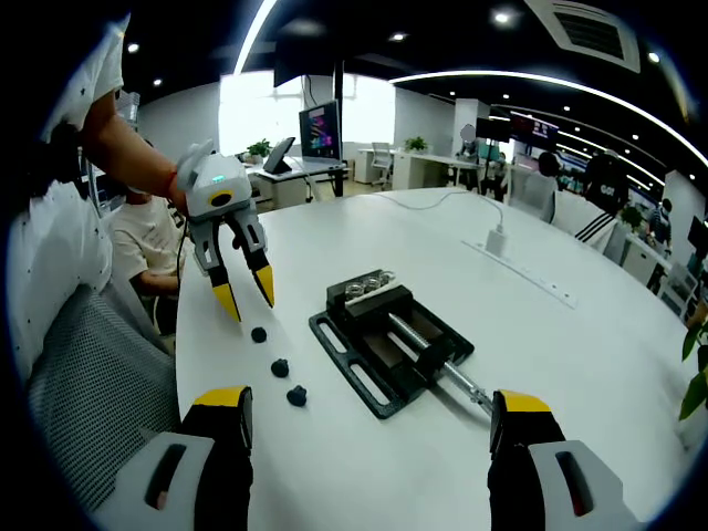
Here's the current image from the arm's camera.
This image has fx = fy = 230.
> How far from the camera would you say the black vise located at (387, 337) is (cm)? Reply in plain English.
From the viewpoint of this photo, the black vise located at (387, 337) is 23.5 centimeters away.
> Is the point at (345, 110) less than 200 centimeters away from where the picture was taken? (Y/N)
N
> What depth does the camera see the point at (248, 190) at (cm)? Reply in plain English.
In camera coordinates, the point at (248, 190) has a depth of 22.6 centimeters.
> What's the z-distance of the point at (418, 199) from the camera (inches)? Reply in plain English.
The camera is separated from the point at (418, 199) by 31.1 inches.
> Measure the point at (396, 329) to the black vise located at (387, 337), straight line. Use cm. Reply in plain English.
The distance separating the point at (396, 329) and the black vise located at (387, 337) is roughly 1.3 centimeters.
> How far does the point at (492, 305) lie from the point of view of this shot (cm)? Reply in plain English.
From the lens, the point at (492, 305) is about 31.7 centimeters away.
